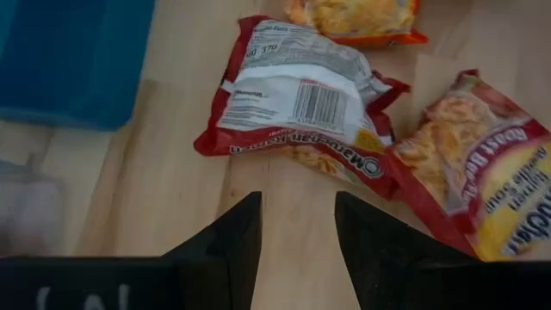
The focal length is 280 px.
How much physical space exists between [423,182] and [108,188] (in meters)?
0.219

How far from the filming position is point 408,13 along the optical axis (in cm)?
19.9

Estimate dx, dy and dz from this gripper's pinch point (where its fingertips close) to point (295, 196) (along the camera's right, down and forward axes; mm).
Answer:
(4, 10, 102)

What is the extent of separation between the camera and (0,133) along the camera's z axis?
200 mm

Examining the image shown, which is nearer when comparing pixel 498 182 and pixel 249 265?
pixel 249 265

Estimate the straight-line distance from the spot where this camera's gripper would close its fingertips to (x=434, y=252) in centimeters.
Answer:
5.4

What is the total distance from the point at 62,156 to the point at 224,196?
4.77 inches

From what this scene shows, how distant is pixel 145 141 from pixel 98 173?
0.039 m

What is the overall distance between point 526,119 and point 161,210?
0.876ft

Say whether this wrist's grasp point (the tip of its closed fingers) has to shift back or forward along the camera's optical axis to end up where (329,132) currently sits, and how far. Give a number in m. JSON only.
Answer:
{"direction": "forward", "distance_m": 0.067}

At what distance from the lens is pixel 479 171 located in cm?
18.2

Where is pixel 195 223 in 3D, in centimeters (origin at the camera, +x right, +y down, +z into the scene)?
(-6.0, 4.7, 20.1)

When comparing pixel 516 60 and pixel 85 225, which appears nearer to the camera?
pixel 85 225

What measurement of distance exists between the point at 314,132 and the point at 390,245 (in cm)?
11.7

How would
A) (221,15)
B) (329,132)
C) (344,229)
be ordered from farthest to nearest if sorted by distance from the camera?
(221,15) → (329,132) → (344,229)

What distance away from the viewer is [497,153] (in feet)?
0.603

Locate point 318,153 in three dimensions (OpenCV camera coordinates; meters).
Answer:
(0.029, -0.003, 0.200)

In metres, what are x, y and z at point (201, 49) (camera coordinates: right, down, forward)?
(-0.062, -0.088, 0.226)

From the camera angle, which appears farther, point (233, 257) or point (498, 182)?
point (498, 182)

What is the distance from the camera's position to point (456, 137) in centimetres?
19.0

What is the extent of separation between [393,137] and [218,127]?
0.435ft

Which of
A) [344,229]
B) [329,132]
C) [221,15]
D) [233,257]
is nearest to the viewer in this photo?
[233,257]

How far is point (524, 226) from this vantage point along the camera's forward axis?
171mm

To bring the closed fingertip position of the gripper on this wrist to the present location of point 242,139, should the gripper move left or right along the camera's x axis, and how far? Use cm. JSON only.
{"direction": "left", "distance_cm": 3.3}

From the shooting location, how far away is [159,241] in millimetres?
197

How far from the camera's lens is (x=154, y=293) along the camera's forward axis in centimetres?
3.4

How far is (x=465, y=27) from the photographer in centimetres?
25.2
